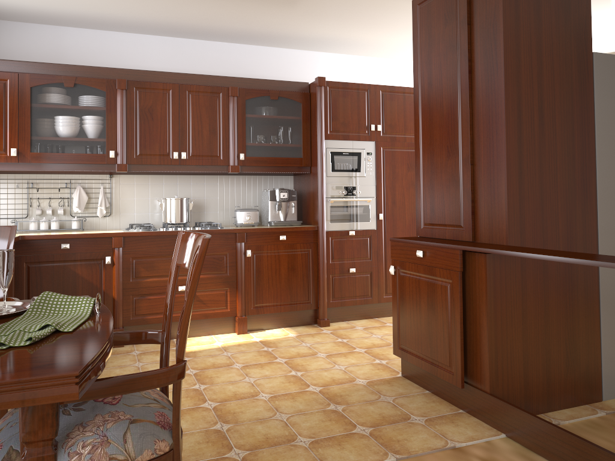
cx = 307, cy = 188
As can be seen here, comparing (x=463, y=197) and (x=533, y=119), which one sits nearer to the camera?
(x=533, y=119)

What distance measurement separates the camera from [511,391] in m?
2.43

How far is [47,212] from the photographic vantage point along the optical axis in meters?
4.12

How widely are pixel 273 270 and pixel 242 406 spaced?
1.65 metres

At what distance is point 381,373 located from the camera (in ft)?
10.2

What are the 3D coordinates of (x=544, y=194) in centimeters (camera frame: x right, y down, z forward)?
(113, 3, 254)

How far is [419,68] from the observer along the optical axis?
10.1 feet

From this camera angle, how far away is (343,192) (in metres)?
4.47

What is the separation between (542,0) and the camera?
2.57m

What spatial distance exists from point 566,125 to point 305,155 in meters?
2.28

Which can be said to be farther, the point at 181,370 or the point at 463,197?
the point at 463,197

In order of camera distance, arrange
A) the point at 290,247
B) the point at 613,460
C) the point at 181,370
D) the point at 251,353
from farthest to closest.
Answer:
the point at 290,247, the point at 251,353, the point at 613,460, the point at 181,370

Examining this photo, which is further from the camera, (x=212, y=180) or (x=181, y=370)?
(x=212, y=180)

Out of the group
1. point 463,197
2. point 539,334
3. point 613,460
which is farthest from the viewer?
point 463,197

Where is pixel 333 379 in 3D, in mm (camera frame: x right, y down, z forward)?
(148, 1087, 3011)

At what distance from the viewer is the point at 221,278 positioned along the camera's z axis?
4.07m

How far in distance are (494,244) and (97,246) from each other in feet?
8.79

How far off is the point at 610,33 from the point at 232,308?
13.1ft

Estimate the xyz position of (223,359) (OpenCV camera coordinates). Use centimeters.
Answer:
(-54, 111, 342)

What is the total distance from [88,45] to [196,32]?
2.86ft

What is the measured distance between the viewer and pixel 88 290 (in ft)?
12.2

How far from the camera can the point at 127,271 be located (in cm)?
382

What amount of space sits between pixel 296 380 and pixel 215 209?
6.63 ft
